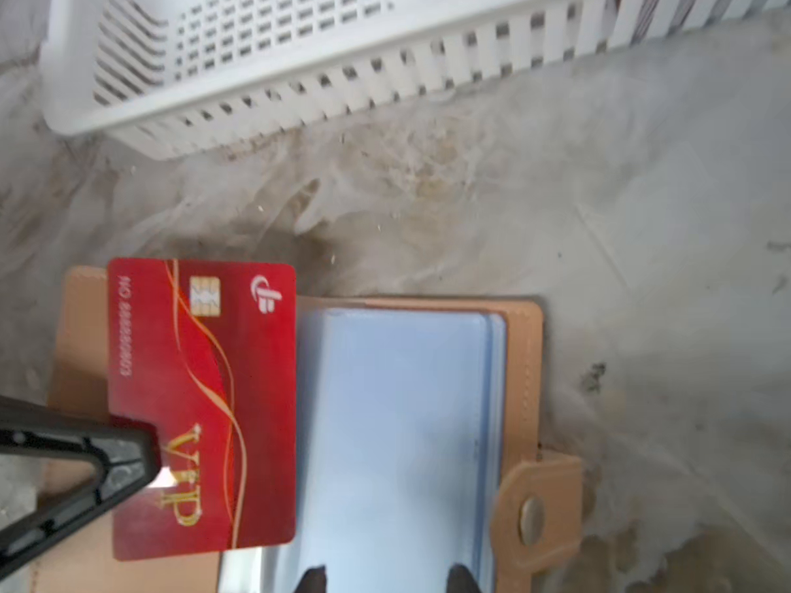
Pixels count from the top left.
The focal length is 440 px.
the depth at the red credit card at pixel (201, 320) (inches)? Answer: Depth: 5.1 inches.
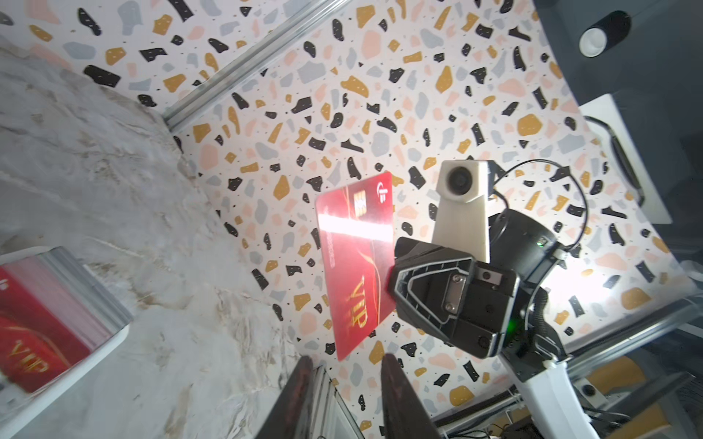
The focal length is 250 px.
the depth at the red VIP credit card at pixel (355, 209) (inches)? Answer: Depth: 4.8 inches.
